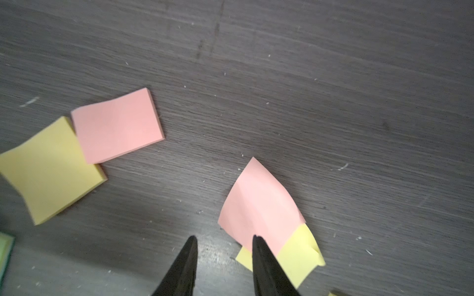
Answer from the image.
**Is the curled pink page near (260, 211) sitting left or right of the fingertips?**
right

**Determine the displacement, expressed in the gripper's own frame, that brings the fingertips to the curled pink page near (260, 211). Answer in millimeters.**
33 millimeters right / 42 millimeters down / 65 millimeters forward

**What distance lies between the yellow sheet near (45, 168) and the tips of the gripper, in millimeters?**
206 millimeters

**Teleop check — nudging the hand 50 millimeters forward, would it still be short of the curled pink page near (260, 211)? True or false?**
true

